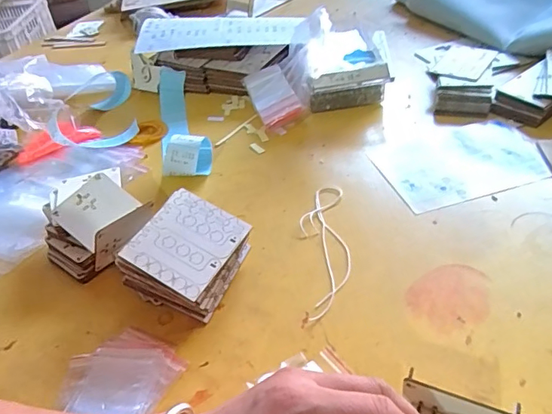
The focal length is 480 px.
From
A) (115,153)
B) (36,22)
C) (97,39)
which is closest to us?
(115,153)

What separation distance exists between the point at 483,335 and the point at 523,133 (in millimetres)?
356

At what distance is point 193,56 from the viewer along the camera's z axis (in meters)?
0.84

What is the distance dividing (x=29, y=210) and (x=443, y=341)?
535 millimetres

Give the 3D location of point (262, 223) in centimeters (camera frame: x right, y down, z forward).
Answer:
(-1.7, 1.9, 57.2)

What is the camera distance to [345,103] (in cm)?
75.2

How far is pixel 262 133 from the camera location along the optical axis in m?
0.73

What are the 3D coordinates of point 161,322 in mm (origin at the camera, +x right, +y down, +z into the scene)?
(-112, 114, 471)

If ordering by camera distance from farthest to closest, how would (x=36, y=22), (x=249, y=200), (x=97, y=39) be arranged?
(x=36, y=22) > (x=97, y=39) > (x=249, y=200)

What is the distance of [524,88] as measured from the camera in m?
0.69

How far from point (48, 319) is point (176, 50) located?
512mm

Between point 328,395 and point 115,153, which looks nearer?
point 328,395

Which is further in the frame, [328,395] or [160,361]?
[160,361]

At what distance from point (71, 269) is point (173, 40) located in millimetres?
459

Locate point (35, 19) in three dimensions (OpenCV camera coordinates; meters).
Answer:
(-0.864, -0.674, 1.721)

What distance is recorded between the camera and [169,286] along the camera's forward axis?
1.456ft

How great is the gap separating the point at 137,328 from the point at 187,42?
52.6 centimetres

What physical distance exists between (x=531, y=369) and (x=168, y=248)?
1.106ft

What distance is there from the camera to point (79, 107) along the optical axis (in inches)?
33.67

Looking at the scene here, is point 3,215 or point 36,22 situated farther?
point 36,22

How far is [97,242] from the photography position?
487 mm

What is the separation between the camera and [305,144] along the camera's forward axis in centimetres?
69.1

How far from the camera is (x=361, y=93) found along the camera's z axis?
74.4 cm
